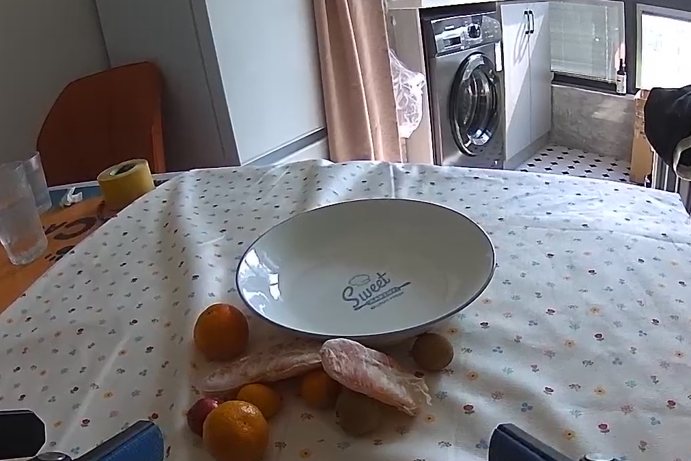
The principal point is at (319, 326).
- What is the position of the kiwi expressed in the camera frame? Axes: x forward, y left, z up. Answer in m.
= (0.304, -0.021, -0.066)
